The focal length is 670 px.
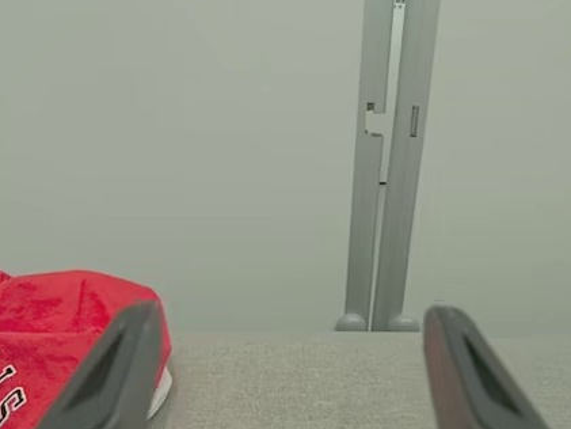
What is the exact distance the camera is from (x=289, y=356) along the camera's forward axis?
0.470 metres

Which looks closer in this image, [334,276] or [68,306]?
[68,306]

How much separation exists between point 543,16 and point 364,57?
0.201 metres

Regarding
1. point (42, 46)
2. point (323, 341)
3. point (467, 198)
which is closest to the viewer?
point (323, 341)

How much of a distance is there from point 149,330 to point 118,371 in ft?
0.042

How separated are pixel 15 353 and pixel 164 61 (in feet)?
1.625

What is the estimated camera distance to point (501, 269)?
84.2 cm

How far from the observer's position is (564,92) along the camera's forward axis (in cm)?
78.5

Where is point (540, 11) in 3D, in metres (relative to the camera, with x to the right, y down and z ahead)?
(0.280, -0.221, 0.760)

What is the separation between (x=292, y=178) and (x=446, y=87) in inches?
8.01

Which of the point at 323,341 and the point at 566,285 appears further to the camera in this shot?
the point at 566,285

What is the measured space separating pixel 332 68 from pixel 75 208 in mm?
342

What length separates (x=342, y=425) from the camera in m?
0.380

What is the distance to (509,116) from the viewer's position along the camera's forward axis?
2.590 ft

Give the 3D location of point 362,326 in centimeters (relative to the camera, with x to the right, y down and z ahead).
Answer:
(10.1, 14.6, 85.3)

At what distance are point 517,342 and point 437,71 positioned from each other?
0.371 meters

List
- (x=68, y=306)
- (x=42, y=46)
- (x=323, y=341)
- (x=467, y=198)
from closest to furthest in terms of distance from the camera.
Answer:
(x=68, y=306)
(x=323, y=341)
(x=42, y=46)
(x=467, y=198)

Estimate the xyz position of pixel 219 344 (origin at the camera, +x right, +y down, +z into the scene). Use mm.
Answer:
(-50, 98, 491)

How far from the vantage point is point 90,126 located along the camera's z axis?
0.767 metres

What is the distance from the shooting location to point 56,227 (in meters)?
0.796

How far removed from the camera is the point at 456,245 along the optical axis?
830mm

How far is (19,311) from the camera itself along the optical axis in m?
0.365

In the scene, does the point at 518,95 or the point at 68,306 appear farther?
the point at 518,95
